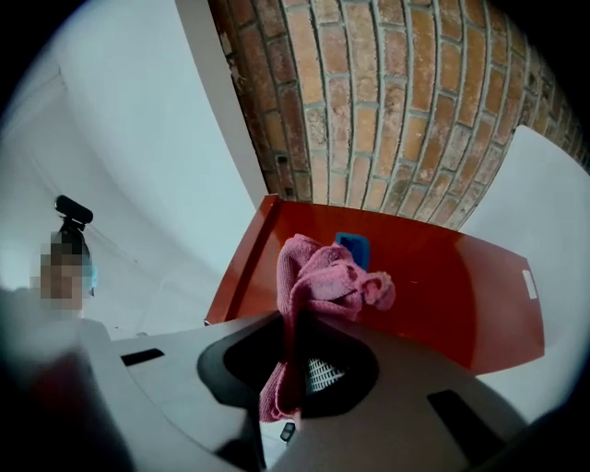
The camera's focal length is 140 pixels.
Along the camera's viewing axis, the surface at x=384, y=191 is 35.3cm out.
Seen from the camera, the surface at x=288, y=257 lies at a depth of 10.8cm.
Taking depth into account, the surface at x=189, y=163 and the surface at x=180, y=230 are 83.9cm apart.
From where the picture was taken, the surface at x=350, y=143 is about 29.0cm away.
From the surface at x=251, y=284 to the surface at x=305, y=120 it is 38.3cm.
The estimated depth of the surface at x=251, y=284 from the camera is 14.1cm.
